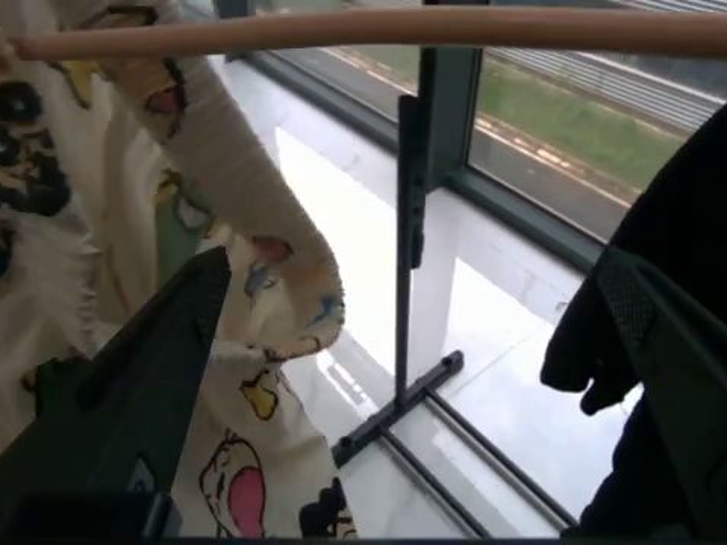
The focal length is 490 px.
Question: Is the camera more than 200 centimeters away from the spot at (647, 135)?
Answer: No

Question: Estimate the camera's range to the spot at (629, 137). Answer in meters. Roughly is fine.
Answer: 1.16 meters

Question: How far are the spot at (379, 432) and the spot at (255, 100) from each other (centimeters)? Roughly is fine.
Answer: 164 centimeters

